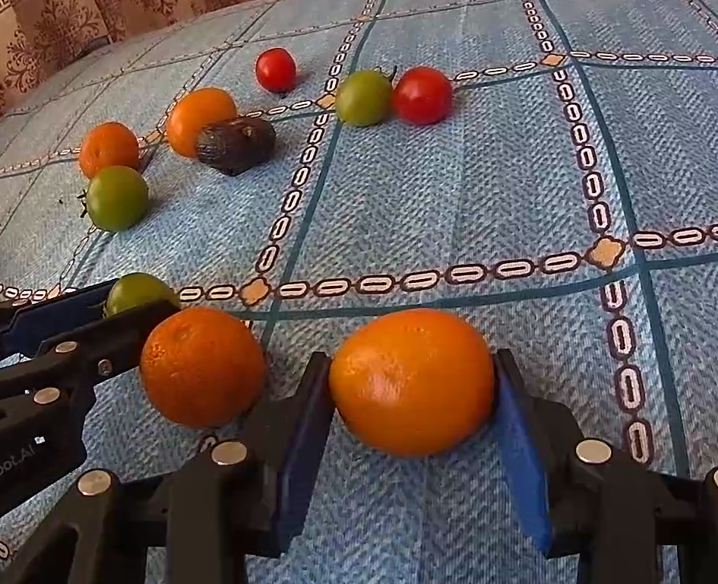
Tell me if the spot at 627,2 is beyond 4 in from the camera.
Yes
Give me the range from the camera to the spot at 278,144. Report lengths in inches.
About 9.1 in
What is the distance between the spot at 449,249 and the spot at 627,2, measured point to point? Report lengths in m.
About 0.239 m
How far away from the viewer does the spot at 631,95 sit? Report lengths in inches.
About 7.1 in
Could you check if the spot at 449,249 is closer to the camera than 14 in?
Yes
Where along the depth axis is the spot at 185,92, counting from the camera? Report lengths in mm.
About 305 mm
